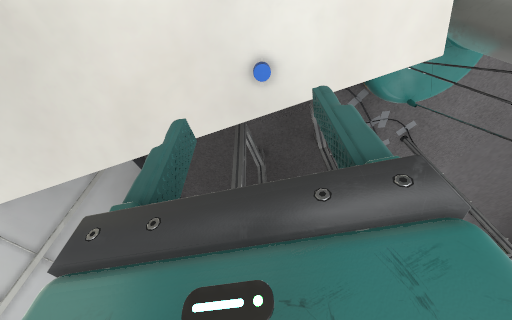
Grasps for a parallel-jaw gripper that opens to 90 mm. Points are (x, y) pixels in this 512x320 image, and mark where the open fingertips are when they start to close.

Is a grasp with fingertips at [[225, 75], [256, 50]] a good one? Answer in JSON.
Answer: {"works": false, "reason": "misses"}

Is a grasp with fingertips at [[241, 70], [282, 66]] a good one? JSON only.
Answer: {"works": true}

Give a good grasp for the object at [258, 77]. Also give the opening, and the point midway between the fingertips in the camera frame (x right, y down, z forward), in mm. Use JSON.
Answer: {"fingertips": [[248, 72], [275, 67]], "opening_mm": 55, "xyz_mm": [12, -180, 441]}

